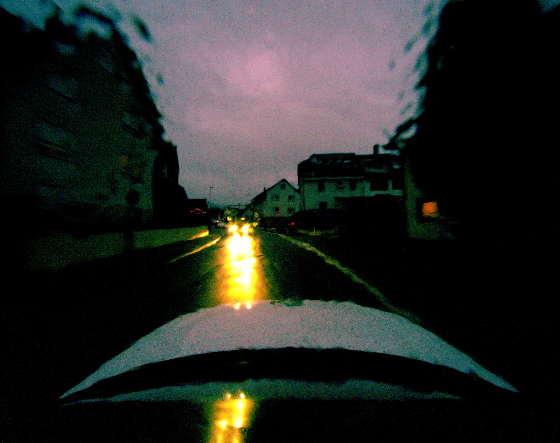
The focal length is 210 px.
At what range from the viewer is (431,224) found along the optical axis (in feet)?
33.2

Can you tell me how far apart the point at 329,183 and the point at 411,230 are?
15.7 m

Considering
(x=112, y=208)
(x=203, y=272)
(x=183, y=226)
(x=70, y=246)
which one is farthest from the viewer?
(x=183, y=226)

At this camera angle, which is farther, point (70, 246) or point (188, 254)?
point (188, 254)

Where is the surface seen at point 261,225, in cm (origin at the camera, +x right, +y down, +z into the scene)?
(-531, 109, 4856)

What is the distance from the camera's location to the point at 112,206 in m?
12.1

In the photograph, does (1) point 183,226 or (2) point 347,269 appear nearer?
(2) point 347,269

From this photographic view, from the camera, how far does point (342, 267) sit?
675 cm

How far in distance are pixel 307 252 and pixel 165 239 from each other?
354 inches

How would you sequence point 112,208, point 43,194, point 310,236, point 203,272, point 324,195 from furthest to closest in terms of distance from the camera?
point 324,195 → point 310,236 → point 112,208 → point 43,194 → point 203,272

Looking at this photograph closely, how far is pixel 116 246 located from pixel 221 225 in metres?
37.7

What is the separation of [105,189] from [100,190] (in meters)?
0.30

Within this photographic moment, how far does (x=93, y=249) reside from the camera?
7.79 meters

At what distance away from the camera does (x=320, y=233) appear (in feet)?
69.1

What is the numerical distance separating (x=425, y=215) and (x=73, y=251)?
15.0 m

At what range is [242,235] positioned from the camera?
26190 millimetres

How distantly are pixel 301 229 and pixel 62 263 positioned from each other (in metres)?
19.7

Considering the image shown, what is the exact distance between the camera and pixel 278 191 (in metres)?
49.8

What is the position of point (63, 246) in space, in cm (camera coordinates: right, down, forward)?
(-700, 81, 666)

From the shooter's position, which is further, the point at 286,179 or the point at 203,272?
the point at 286,179

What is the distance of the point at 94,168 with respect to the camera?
11227 millimetres

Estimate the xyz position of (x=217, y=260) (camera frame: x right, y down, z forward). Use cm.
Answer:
(-269, 162, 847)

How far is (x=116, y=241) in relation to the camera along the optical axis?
899 cm
